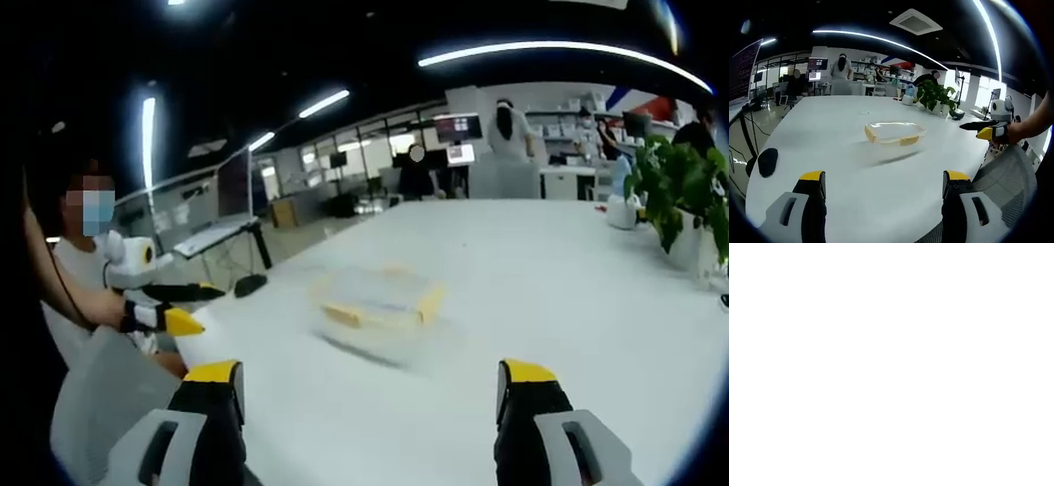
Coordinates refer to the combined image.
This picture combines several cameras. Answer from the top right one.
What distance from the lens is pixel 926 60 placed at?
214.01 inches

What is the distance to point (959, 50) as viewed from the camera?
307.6 cm

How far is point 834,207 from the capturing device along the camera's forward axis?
0.423 feet

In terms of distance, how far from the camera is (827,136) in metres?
0.332

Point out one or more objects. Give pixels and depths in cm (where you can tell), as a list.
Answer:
- white tabletop (830, 132): 36.7 cm
- mesh chair (1005, 177)
- potted plant (933, 95): 78.1 cm
- yellow latches (870, 133): 26.8 cm
- clear container (894, 133)
- bench (830, 147): 28.9 cm

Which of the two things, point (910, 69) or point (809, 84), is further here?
point (910, 69)

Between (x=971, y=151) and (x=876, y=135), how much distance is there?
1.443ft

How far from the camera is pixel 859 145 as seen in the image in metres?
0.324

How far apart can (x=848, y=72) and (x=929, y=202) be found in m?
2.801

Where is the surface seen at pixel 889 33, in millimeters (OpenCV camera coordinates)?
(28, -3533, 3138)

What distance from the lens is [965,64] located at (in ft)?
13.111

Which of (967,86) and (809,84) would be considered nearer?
(809,84)

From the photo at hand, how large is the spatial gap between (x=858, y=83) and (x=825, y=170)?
5.454ft

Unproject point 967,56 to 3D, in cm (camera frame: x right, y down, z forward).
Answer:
(361.0, -303.5, 323.4)

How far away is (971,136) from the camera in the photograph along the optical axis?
541 mm

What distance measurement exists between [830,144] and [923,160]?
291 millimetres

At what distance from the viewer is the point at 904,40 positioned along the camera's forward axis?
359.3 centimetres
